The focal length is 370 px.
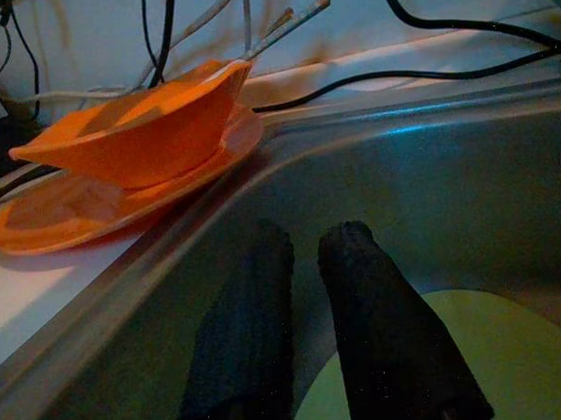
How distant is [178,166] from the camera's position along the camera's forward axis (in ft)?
0.869

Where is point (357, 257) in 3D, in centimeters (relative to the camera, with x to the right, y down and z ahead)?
(1.7, 1.1, 8.3)

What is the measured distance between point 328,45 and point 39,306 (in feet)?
1.052

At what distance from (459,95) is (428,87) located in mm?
41

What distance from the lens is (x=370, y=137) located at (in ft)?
0.910

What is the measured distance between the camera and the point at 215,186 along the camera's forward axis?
0.851 feet

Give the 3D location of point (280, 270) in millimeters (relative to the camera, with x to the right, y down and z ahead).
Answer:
(0, 13, 80)

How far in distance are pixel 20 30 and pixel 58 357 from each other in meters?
0.512

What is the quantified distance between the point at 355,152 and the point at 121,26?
32.5cm

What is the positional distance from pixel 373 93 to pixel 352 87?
2.5 centimetres

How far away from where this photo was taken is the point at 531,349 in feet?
0.839

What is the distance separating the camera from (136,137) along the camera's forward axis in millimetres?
220

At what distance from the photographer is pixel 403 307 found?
0.222 ft

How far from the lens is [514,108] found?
0.795ft

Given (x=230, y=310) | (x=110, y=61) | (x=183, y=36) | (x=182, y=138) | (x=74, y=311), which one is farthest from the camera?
(x=110, y=61)

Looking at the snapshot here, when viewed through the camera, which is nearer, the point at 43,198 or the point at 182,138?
the point at 182,138

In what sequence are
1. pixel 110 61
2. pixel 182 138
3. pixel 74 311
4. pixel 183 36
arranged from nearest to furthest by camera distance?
pixel 74 311
pixel 182 138
pixel 183 36
pixel 110 61

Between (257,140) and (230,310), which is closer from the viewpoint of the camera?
(230,310)

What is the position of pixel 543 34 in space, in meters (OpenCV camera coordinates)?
(0.198, -0.132, 0.271)

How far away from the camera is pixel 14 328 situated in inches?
7.07

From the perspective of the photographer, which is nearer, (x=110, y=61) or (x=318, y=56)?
(x=318, y=56)

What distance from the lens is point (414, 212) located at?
0.946 ft

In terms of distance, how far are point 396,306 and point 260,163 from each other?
8.84 inches
